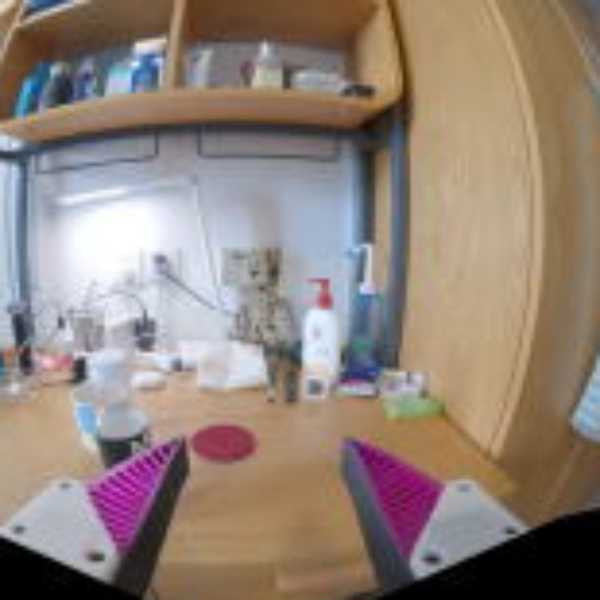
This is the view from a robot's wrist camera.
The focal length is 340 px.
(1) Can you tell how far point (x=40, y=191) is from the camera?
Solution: 64.2cm
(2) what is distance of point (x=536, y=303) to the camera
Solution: 33.1cm
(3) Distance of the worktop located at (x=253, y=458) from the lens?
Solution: 40.1cm
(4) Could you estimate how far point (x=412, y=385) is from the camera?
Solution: 58.5cm
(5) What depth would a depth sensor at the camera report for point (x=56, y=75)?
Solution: 41.0cm
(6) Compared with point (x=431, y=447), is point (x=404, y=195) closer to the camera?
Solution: no
